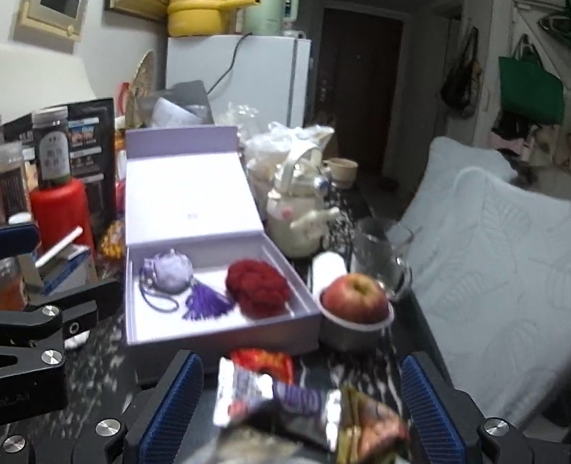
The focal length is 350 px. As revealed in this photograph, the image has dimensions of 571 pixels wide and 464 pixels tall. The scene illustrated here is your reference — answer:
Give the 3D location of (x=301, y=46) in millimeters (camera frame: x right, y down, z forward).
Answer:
(49, -644, 1102)

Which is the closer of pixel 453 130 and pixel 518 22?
pixel 518 22

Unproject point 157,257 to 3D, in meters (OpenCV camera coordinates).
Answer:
(-0.196, 0.036, 0.513)

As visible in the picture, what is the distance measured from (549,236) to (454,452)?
0.529 meters

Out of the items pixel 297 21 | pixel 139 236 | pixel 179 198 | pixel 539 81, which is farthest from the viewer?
pixel 297 21

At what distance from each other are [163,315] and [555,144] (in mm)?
2389

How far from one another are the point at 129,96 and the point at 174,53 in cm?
47.7

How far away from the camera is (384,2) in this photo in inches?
121.48

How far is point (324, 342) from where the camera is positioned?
40.9 cm

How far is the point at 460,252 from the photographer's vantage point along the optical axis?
59.2cm

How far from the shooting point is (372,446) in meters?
0.241

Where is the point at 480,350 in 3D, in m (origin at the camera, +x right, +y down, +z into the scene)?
(0.301, 0.178, 0.460)

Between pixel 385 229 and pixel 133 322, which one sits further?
pixel 385 229

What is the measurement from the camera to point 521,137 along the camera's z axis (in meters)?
1.650

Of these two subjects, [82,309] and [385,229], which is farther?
[385,229]

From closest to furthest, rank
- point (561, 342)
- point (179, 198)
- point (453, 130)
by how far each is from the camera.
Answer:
point (561, 342), point (179, 198), point (453, 130)

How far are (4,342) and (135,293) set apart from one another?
0.411 meters

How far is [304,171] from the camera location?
57.3cm

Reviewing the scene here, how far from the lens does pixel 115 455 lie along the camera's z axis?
6.7 centimetres

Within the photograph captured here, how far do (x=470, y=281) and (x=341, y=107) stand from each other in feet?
11.831

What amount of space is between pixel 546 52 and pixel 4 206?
2527mm

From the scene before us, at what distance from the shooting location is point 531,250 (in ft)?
1.505

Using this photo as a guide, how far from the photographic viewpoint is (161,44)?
1207 millimetres
